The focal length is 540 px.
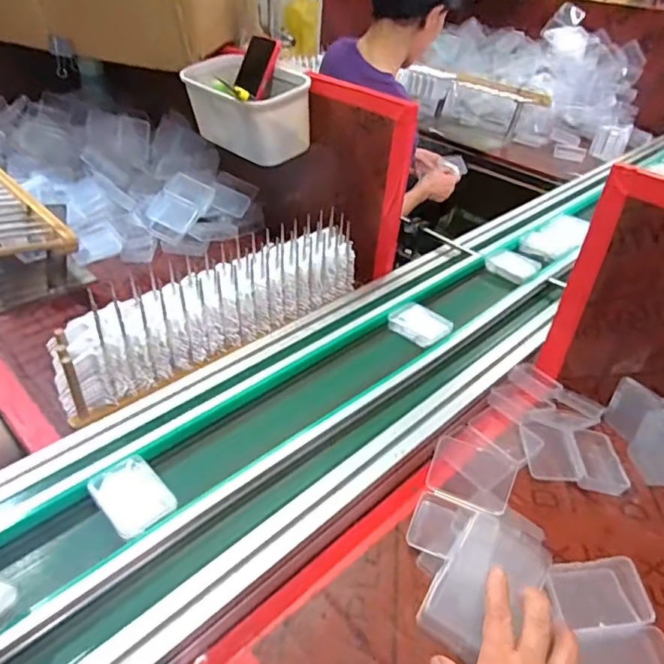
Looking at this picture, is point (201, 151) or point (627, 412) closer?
point (627, 412)

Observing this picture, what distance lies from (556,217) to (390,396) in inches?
26.31

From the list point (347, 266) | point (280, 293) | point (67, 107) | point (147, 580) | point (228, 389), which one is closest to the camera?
point (147, 580)

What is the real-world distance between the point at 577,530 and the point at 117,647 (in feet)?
1.598

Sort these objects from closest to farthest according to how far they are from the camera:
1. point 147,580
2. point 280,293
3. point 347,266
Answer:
point 147,580 < point 280,293 < point 347,266

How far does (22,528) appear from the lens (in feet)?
1.702

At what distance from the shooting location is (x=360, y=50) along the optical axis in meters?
1.123

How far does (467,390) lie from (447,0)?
81.2cm

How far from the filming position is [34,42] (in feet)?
3.341

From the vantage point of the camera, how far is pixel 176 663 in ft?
1.519

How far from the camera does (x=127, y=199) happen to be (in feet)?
3.449

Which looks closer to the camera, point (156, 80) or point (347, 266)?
point (347, 266)

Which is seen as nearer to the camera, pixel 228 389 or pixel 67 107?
pixel 228 389

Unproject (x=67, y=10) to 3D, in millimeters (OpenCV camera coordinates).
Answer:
(-474, -576, 958)

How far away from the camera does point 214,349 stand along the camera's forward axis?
77.3 cm

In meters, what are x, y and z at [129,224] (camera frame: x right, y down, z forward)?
(-0.392, -0.209, 1.036)

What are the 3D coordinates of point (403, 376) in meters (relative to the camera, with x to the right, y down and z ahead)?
(0.094, 0.058, 0.700)

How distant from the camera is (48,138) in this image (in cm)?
117.3

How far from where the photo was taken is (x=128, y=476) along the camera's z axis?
0.556 meters

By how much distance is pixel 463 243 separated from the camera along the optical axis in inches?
40.82

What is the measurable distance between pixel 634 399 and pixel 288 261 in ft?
1.699

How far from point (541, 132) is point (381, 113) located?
99.5cm

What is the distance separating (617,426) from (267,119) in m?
0.678
